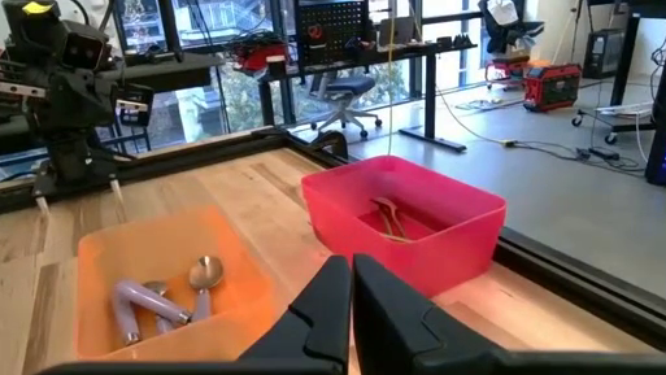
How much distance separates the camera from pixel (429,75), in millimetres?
Estimated at 3316 millimetres.
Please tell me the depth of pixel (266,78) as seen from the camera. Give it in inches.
The camera is 97.6 inches from pixel (266,78).
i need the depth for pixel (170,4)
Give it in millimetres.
About 1437 millimetres.
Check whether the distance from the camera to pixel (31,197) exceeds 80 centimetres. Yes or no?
No.
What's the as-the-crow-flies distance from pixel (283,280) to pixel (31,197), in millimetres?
473 millimetres or so.
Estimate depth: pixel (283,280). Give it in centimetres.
That's 40.2 centimetres.
